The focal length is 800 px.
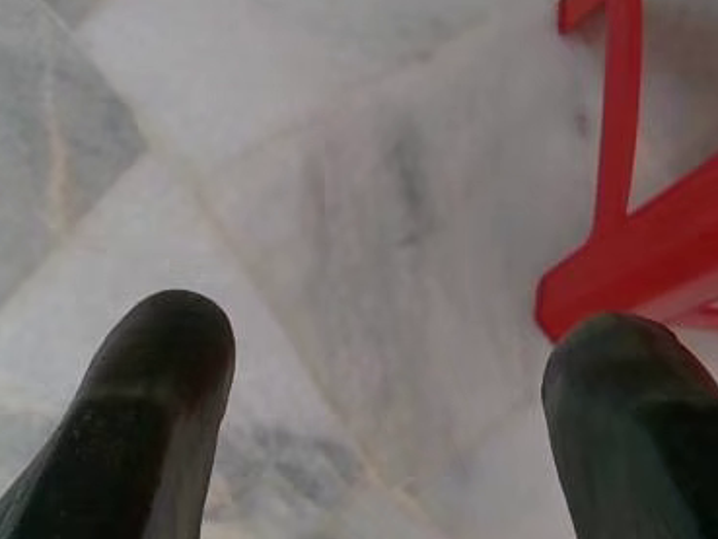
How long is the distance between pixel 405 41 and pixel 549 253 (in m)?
0.237

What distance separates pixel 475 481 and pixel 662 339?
0.588 meters

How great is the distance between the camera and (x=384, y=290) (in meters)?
0.686

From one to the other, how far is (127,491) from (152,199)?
652mm

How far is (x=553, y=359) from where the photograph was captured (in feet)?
0.355

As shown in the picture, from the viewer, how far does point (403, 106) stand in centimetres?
72.8

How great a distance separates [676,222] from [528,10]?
341 mm

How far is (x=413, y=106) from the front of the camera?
72.9cm

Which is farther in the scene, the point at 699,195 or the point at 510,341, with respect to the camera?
the point at 510,341

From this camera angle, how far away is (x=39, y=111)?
698mm

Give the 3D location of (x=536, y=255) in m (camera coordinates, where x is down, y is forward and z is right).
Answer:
(-0.012, 0.706, 0.155)

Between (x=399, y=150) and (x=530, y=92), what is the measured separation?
13.7cm

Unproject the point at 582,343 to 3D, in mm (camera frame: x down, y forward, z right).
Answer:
(10, 102, 29)

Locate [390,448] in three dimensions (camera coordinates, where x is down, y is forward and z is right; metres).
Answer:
(0.150, 0.654, 0.025)

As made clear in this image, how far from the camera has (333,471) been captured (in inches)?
25.42

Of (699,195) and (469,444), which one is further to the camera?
(469,444)

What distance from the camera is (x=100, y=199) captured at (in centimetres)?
68.4

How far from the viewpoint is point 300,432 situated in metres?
0.650

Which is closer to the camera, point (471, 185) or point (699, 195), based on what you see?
point (699, 195)

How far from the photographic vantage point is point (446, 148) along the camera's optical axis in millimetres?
722

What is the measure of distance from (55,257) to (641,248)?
1.543 feet

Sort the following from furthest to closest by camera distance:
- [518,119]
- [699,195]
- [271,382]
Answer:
[518,119]
[271,382]
[699,195]

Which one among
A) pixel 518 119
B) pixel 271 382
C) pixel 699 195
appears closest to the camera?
pixel 699 195
